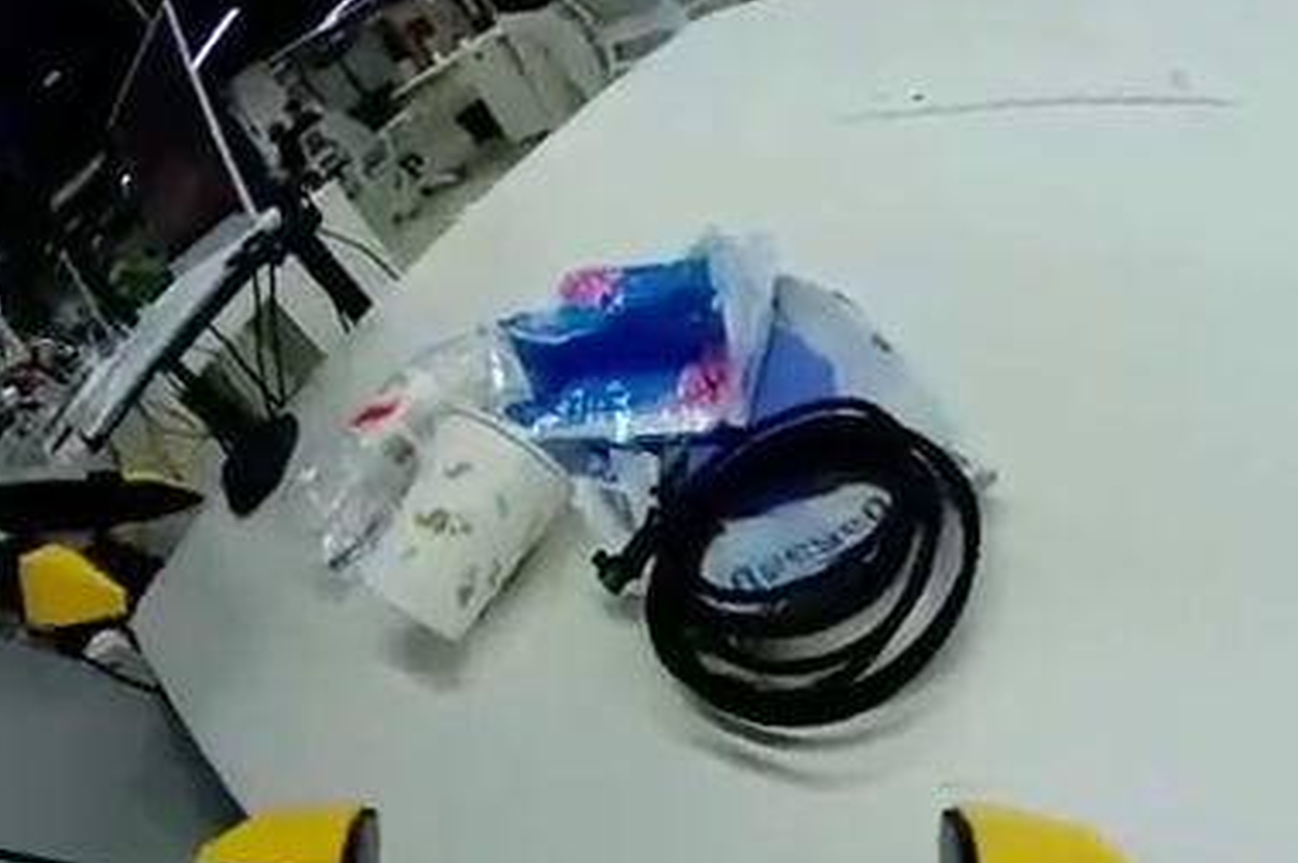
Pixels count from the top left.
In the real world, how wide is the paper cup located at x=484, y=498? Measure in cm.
It's about 5.2 centimetres across.
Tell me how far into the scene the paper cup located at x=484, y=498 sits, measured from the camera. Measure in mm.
Around 273 millimetres.
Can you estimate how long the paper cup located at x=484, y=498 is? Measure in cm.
Estimated 8.2 centimetres.
